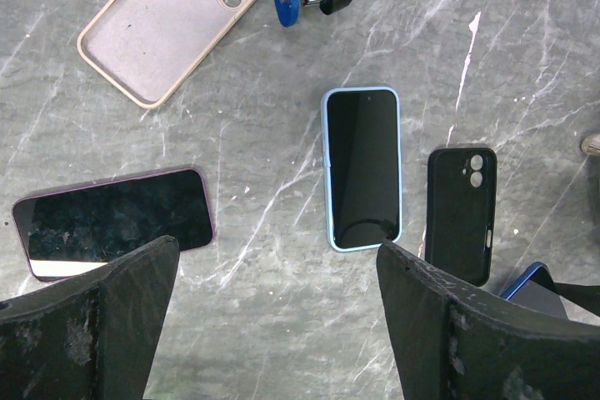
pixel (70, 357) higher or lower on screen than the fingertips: lower
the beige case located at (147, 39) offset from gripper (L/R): 111 millimetres to the left
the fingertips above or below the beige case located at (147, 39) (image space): below
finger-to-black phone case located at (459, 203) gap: 295 millimetres
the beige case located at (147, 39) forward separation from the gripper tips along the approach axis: 201 millimetres
